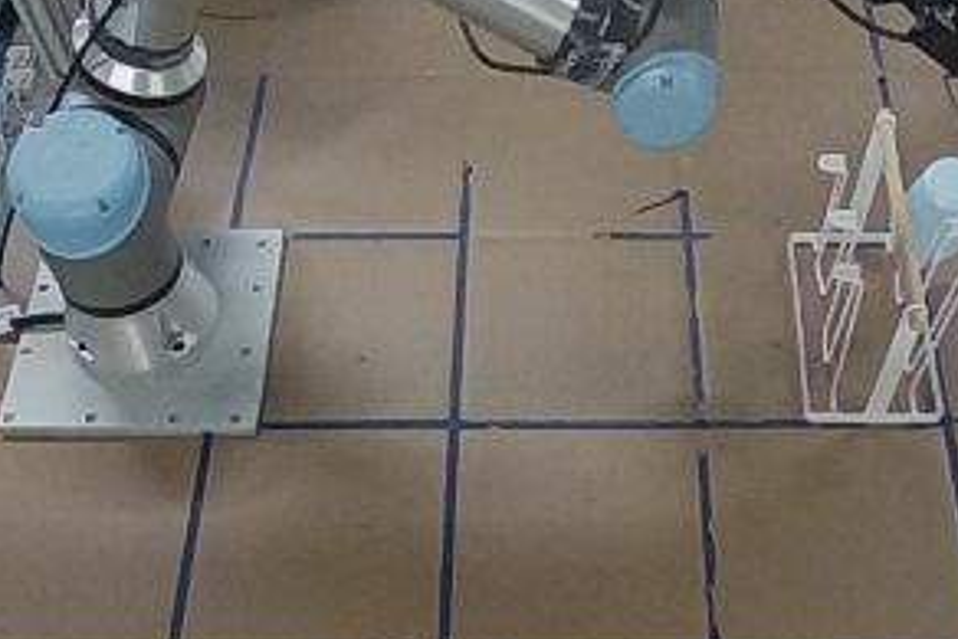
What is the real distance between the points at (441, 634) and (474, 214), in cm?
48.8
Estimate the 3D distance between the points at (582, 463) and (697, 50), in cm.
42.4
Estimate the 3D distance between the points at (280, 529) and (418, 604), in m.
0.15
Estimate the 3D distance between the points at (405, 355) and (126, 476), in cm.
29.2
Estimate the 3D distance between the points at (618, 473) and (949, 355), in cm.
36.0
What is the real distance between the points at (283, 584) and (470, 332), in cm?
32.5
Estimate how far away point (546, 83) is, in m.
1.41
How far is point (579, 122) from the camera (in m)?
1.38
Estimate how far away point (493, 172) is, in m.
1.34
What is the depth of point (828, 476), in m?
1.15
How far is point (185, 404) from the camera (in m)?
1.18
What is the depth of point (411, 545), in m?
1.12
